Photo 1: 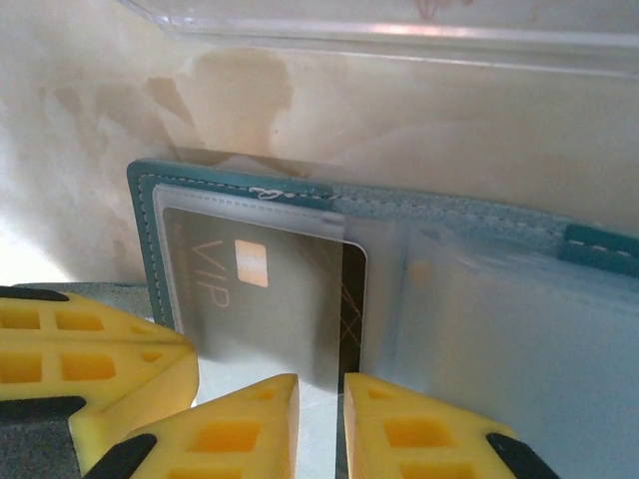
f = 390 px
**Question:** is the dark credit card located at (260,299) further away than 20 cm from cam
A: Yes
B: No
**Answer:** B: No

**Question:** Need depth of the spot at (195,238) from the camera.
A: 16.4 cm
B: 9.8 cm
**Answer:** B: 9.8 cm

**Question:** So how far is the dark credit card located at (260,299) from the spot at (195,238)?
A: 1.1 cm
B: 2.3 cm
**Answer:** B: 2.3 cm

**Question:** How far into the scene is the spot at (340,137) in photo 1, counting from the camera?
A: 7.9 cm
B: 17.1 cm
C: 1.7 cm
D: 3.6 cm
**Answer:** A: 7.9 cm

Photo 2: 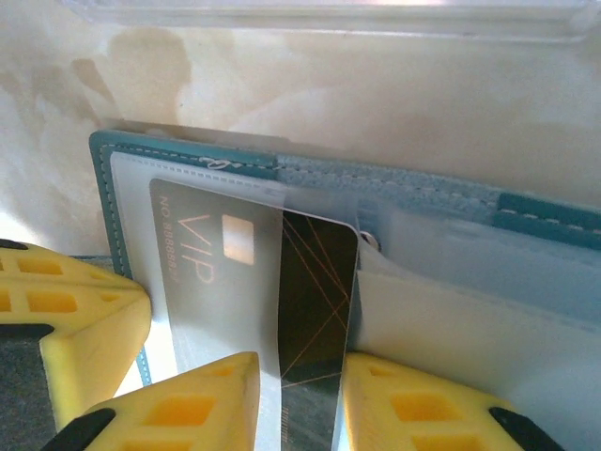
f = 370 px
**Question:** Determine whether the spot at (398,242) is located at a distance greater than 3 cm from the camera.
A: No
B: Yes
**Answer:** B: Yes

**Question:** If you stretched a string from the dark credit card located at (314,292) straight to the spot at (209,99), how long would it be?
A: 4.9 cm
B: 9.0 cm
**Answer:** A: 4.9 cm

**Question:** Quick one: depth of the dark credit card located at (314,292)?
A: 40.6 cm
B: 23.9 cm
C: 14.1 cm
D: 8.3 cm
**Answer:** D: 8.3 cm

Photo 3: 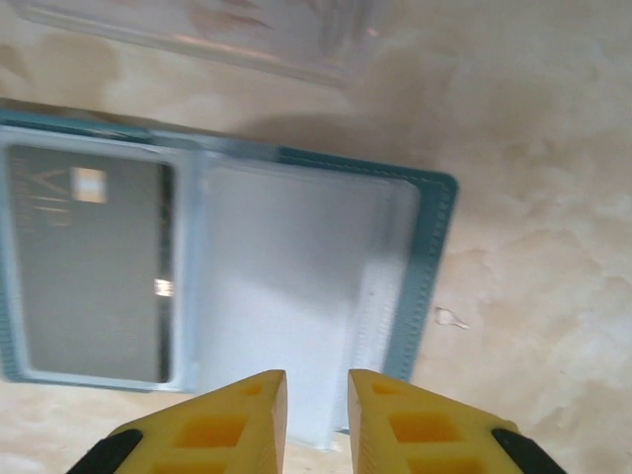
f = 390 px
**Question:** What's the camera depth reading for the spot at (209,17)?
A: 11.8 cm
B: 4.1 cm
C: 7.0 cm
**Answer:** A: 11.8 cm

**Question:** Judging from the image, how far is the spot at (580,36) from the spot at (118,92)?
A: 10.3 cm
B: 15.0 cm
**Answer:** B: 15.0 cm

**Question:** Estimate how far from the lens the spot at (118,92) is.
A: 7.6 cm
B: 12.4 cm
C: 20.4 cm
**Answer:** B: 12.4 cm

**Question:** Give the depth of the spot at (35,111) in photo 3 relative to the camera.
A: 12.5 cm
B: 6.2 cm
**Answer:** A: 12.5 cm

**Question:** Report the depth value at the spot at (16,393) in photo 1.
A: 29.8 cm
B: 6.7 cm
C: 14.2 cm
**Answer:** B: 6.7 cm

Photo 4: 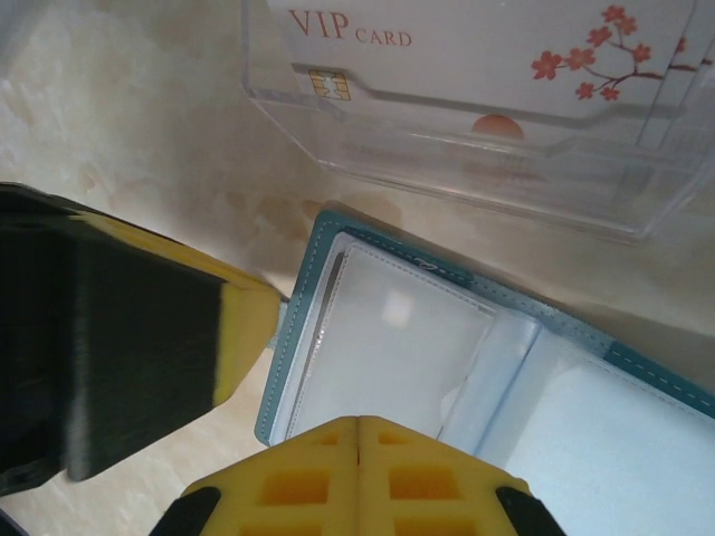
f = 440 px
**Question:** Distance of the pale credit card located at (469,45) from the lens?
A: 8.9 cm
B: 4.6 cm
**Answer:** A: 8.9 cm

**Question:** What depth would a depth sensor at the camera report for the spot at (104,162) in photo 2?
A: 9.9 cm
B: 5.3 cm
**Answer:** A: 9.9 cm

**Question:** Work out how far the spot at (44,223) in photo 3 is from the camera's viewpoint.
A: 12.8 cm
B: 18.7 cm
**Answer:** A: 12.8 cm

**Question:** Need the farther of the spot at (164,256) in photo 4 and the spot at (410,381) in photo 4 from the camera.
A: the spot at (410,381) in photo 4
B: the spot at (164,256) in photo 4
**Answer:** A: the spot at (410,381) in photo 4

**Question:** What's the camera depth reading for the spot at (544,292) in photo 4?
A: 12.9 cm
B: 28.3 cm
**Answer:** A: 12.9 cm

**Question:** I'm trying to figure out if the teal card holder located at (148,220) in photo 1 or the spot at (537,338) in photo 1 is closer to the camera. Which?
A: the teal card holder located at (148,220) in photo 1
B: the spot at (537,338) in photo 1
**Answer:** B: the spot at (537,338) in photo 1

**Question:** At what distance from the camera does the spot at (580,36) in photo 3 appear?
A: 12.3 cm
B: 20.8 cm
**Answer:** A: 12.3 cm

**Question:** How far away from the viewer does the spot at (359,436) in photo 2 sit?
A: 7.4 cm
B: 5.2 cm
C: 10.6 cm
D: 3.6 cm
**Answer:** A: 7.4 cm

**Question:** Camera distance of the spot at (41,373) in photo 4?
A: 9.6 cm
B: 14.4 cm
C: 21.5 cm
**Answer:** A: 9.6 cm

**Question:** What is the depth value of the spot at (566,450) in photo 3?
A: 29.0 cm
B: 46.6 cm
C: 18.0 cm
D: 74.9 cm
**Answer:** C: 18.0 cm

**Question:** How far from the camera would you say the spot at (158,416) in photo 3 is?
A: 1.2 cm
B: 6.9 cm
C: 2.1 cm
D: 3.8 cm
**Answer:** B: 6.9 cm

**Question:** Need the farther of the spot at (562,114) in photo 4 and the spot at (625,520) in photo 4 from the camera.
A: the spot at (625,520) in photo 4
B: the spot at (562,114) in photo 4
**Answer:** A: the spot at (625,520) in photo 4

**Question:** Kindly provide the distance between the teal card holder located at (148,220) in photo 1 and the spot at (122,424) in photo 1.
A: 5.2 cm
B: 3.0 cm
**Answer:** A: 5.2 cm

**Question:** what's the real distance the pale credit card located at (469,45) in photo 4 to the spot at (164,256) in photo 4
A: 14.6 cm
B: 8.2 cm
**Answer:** B: 8.2 cm

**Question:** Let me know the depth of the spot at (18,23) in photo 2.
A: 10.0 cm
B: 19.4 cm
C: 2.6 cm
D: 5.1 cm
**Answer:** A: 10.0 cm

